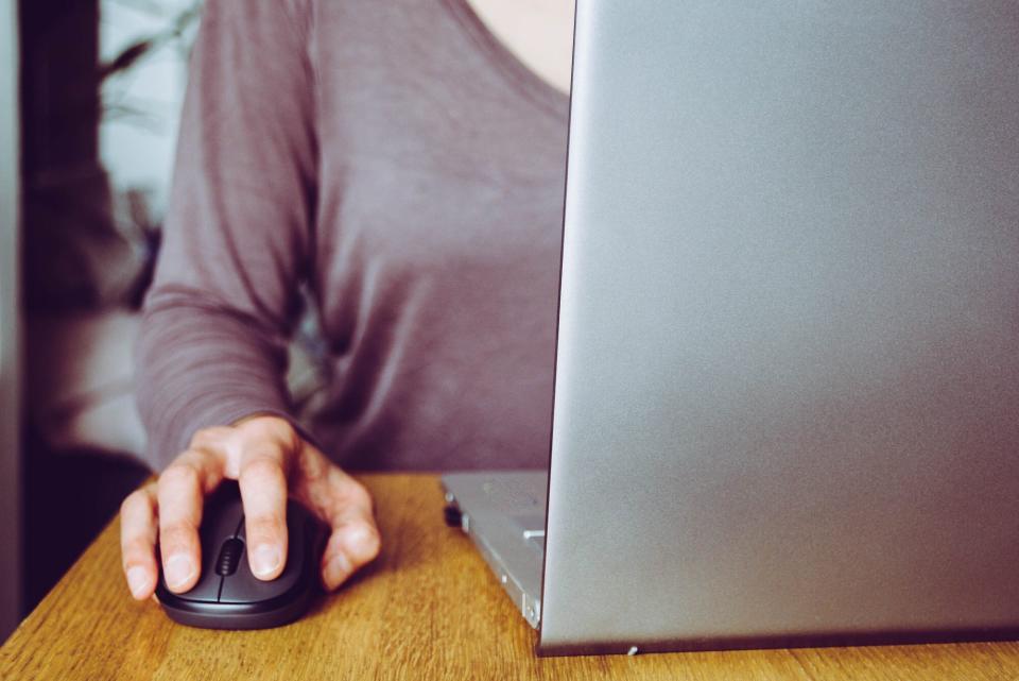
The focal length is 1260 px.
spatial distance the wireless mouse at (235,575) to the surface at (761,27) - 26.8 cm
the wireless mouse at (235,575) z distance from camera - 46.5 cm
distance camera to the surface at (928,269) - 41.6 cm
